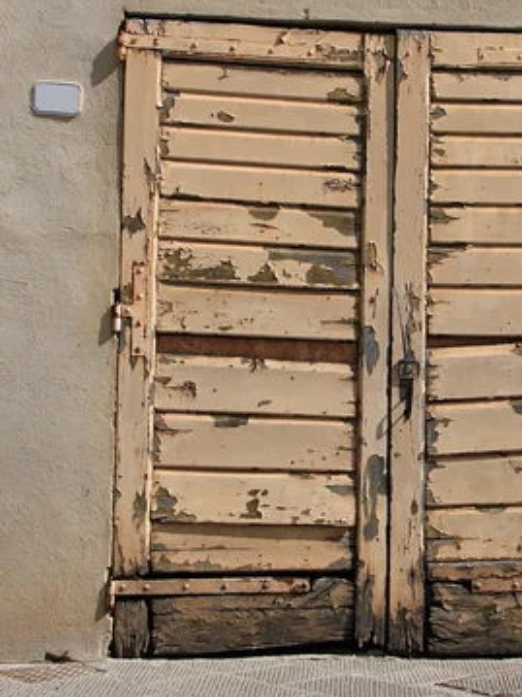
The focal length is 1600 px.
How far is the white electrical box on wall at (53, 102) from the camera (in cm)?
607.0
